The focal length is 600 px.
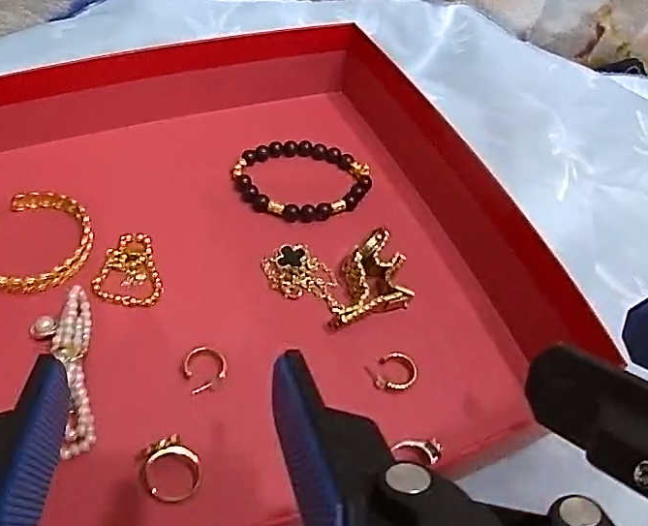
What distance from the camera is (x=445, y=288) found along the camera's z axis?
0.278 metres

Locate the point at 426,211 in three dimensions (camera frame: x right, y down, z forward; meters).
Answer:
(0.054, -0.026, 0.307)

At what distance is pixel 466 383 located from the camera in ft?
0.817

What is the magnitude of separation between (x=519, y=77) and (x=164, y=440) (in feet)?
1.000

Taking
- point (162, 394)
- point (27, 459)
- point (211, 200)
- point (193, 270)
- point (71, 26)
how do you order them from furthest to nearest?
point (71, 26) → point (211, 200) → point (193, 270) → point (162, 394) → point (27, 459)

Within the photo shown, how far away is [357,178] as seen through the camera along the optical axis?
1.017 feet

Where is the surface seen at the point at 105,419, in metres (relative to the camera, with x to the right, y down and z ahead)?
(-0.080, 0.061, 0.209)

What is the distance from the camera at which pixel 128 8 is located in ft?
1.116

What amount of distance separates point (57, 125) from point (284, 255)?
146 mm

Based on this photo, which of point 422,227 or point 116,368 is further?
point 422,227

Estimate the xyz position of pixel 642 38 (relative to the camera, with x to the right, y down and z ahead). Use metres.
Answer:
(0.278, -0.172, 0.422)

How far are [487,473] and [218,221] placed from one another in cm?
16.8

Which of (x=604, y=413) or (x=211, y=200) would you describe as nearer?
(x=604, y=413)

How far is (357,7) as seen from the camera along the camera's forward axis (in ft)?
1.176

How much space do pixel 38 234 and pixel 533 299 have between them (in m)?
0.228

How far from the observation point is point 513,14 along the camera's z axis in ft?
1.299

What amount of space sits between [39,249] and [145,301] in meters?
0.060

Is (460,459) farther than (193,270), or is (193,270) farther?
(193,270)

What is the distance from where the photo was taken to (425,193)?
12.19 inches

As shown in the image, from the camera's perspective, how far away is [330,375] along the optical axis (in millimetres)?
241

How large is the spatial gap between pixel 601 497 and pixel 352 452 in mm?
189

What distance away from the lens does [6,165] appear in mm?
282

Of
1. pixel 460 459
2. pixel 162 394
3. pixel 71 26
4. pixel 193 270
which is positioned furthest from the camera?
pixel 71 26
